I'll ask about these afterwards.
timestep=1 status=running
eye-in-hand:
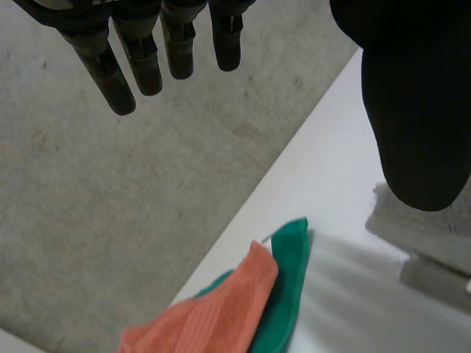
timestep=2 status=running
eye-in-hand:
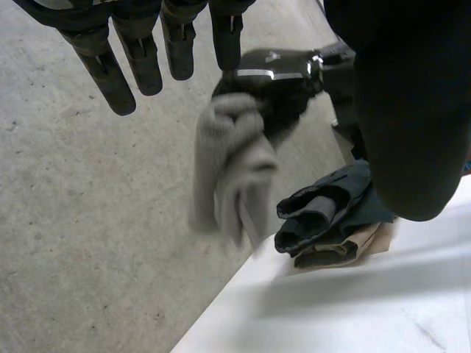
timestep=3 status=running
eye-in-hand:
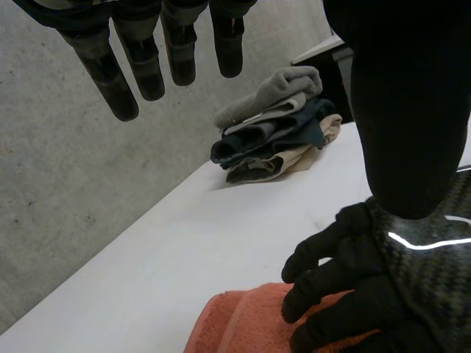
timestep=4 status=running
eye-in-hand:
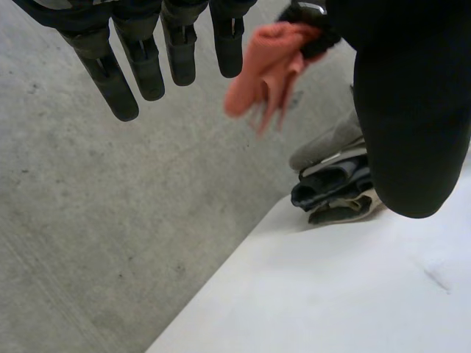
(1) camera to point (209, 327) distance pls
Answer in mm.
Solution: 521
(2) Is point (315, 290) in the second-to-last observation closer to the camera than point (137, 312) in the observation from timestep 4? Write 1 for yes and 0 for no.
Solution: 1
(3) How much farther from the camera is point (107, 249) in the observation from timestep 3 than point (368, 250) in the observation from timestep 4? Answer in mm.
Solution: 193
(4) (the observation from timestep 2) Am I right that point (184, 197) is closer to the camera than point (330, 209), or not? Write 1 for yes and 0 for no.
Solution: 0
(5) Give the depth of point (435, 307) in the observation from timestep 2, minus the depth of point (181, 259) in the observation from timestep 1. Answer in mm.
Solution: -280
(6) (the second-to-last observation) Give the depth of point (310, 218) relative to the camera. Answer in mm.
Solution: 409
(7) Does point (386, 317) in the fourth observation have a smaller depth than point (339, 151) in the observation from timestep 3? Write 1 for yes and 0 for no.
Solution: 1
